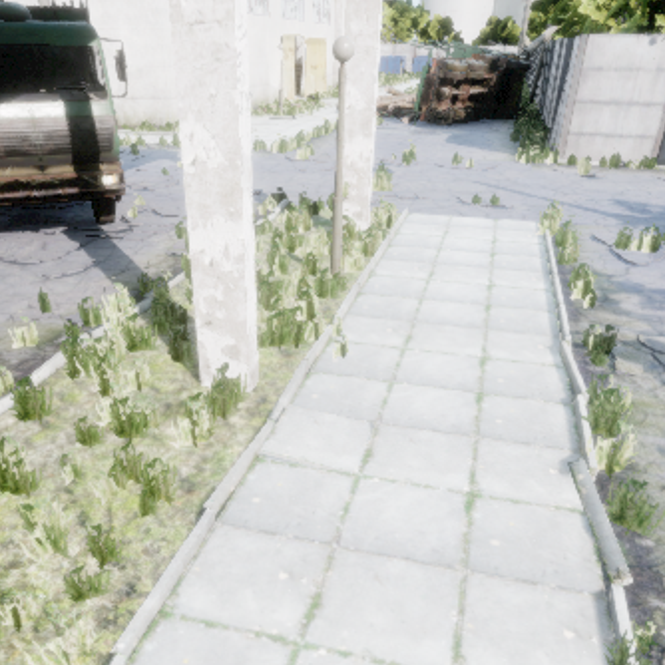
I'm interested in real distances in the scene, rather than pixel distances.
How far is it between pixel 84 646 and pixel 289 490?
2.23 metres

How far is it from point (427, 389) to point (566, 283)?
4893 mm

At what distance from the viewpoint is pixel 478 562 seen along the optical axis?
4.69 m

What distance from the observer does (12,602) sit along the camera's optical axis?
3833mm

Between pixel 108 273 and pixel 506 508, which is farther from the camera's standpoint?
pixel 108 273

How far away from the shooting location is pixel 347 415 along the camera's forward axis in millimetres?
6750

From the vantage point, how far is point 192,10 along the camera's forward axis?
19.3 feet

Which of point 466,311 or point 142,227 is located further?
point 142,227

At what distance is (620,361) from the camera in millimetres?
8091

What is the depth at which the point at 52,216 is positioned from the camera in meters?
14.7

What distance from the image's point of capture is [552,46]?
35.0 metres

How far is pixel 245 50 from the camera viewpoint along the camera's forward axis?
20.1ft

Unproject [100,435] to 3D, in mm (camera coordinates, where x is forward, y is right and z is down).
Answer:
(6217, -2339, 1048)

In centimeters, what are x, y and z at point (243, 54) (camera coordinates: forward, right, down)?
(610, -81, -240)

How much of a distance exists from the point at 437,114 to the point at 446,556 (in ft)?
104

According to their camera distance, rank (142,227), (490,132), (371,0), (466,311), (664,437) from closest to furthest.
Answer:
(664,437) < (466,311) < (371,0) < (142,227) < (490,132)

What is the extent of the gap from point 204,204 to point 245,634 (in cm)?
416

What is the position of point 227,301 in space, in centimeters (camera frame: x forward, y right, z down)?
(681, -111, -28)

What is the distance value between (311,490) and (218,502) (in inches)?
33.4

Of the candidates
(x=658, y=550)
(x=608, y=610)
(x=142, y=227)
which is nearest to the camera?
(x=608, y=610)

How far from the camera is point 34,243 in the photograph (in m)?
12.5

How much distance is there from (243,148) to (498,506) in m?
4.02

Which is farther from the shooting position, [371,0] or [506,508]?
[371,0]
